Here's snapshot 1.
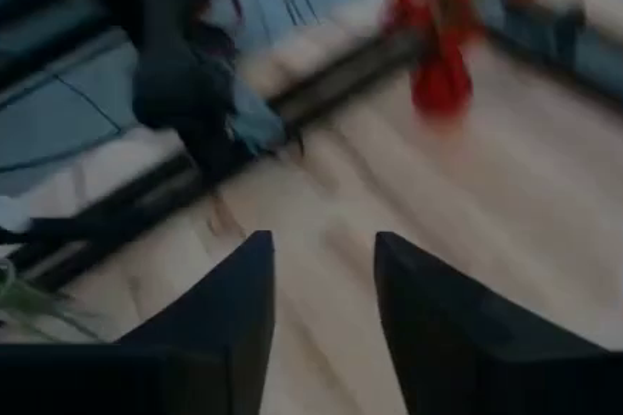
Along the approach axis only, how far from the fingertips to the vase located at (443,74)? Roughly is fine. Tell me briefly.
Roughly 16 inches ahead of the tips.
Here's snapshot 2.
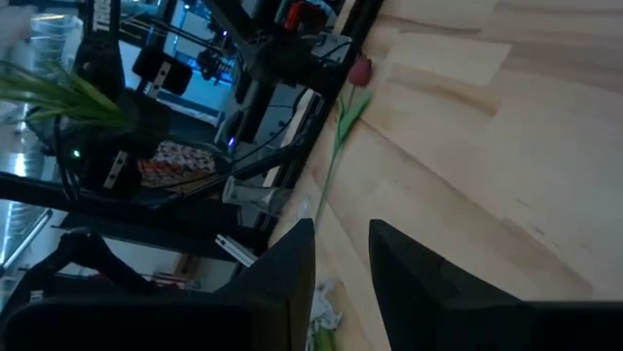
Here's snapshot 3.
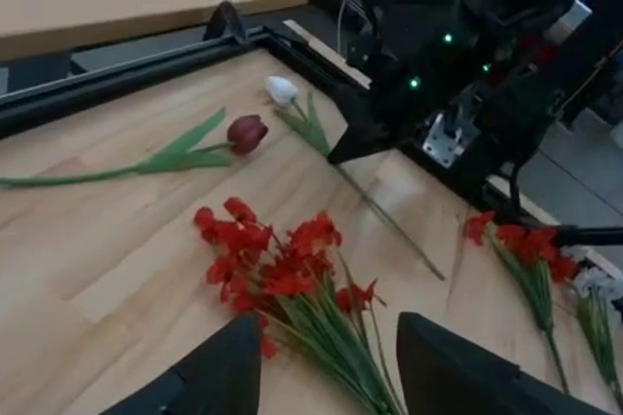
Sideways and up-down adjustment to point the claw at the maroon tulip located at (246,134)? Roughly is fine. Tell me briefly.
2 inches left and 1 inch up, roughly.
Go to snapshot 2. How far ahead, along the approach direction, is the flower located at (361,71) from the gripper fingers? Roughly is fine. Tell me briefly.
About 17 inches along the axis.
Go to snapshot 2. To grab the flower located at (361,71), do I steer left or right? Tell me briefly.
Going by the photo, right.
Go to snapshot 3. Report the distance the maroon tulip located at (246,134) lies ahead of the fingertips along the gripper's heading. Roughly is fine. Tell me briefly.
15 inches from the fingertips.
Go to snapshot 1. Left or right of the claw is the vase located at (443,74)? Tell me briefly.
Looks like right.
